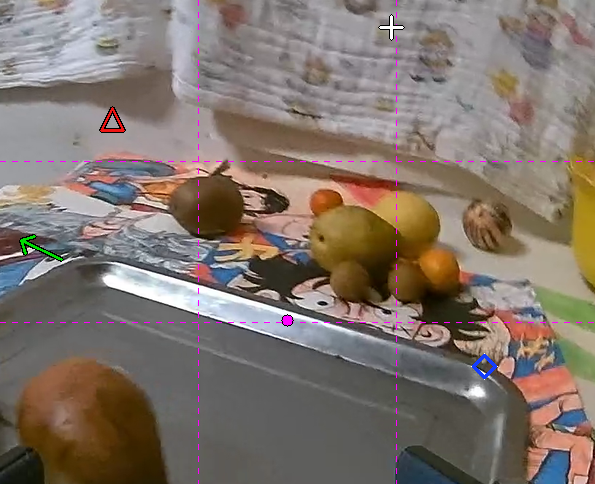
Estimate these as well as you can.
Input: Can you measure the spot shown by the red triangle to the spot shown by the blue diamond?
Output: 21.6 in
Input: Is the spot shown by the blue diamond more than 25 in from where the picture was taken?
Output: no
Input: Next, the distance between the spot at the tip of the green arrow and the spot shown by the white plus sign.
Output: 15.8 in
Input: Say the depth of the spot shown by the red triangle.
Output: 25.8 in
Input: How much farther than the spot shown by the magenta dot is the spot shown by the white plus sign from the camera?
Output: 7.9 in
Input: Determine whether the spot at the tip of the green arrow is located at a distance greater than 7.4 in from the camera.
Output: yes
